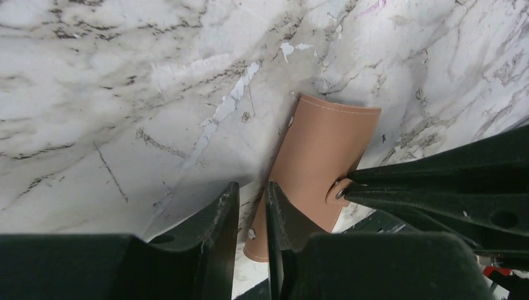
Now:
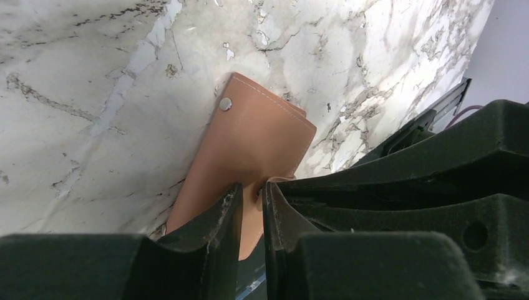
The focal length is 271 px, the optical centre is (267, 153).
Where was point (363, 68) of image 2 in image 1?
[422, 100]
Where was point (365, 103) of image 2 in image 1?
[423, 132]
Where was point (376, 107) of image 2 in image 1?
[436, 135]
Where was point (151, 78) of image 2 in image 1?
[230, 124]
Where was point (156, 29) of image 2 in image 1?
[237, 86]
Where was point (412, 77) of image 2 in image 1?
[480, 103]
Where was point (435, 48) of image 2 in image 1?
[511, 72]
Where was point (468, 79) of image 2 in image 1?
out of view
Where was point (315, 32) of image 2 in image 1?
[374, 73]
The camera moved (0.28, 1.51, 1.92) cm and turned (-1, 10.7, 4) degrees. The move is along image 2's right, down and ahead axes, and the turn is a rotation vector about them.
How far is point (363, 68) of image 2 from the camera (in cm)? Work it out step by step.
Match in image 1: (422, 100)
Lens distortion: small
Without the rotation = (422, 100) rotated by (1, -10.7, -4) degrees = (357, 91)
Shift in y = 91 - 68 = 23 px
Pixels from centre = 91 - 153 = -62 px
Depth = (focal length × move down - pixels from centre × move ahead) / shift = (271 × 1.51 - (-62) × 1.92) / 23 = (409.21 - (-119.04)) / 23 = 528.25 / 23 = 23.0 cm
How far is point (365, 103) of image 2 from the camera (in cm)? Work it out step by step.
Match in image 1: (423, 132)
Lens distortion: small
Without the rotation = (423, 132) rotated by (1, -10.7, -4) degrees = (360, 121)
Shift in y = 121 - 103 = 18 px
Pixels from centre = 121 - 153 = -32 px
Depth = (focal length × move down - pixels from centre × move ahead) / shift = (271 × 1.51 - (-32) × 1.92) / 18 = (409.21 - (-61.44)) / 18 = 470.65 / 18 = 26.1 cm
